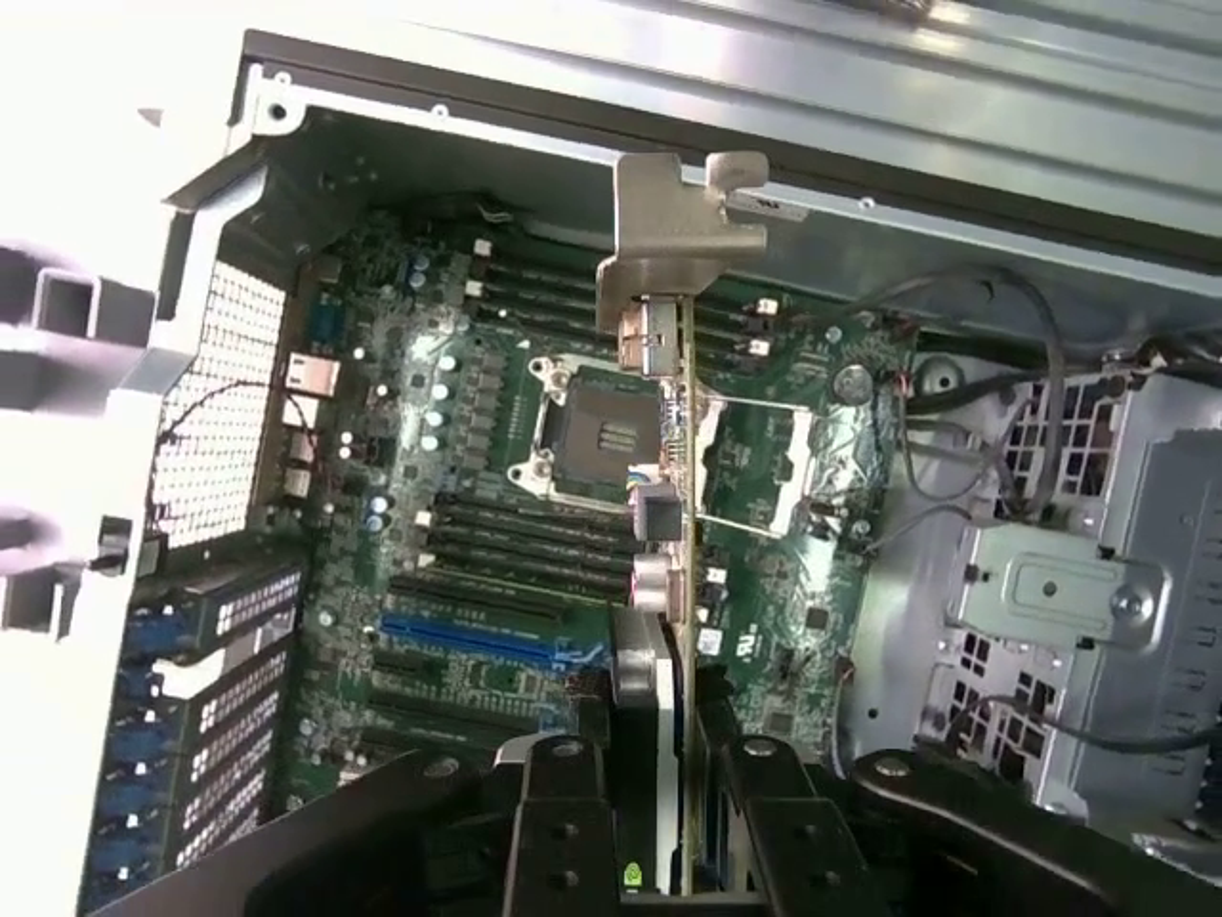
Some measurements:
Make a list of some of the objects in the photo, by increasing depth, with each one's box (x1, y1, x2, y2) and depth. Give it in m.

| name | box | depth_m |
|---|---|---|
| black cable | [943, 695, 1222, 755] | 0.369 |
| green motherboard | [279, 212, 909, 808] | 0.384 |
| black RAM slot | [430, 544, 628, 602] | 0.387 |
| black RAM slot | [428, 525, 632, 581] | 0.388 |
| black RAM slot | [388, 577, 569, 627] | 0.388 |
| black RAM slot | [372, 650, 445, 682] | 0.389 |
| blue PCIe slot | [380, 615, 603, 672] | 0.389 |
| black cable | [905, 371, 1046, 416] | 0.404 |

